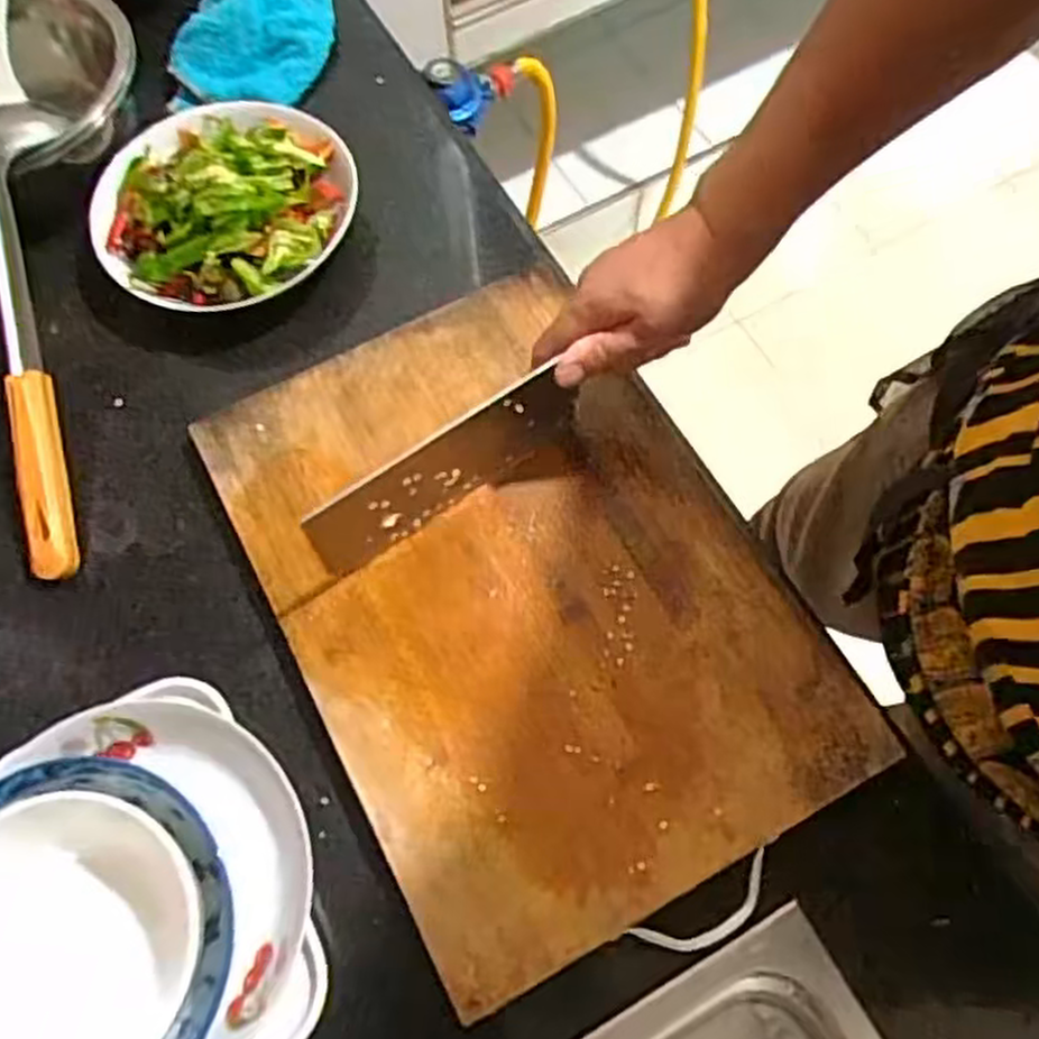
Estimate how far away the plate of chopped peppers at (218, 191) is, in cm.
59.0
